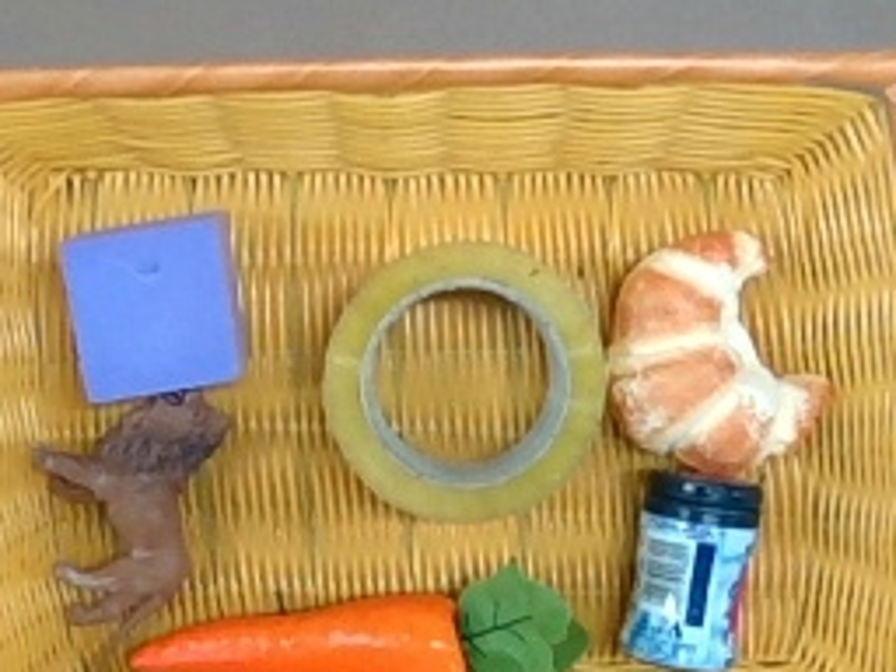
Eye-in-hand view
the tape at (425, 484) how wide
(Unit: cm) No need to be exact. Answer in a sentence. The true width of the tape at (425, 484) is 11 cm.
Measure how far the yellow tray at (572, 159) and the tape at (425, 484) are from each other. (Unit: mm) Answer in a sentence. Going straight from the yellow tray at (572, 159) to the tape at (425, 484) covers 147 mm.
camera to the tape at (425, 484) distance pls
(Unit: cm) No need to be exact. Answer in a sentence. The tape at (425, 484) appears at a camera distance of 55 cm.
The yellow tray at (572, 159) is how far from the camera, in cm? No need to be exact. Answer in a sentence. Looking through the camera, the yellow tray at (572, 159) is about 56 cm away.
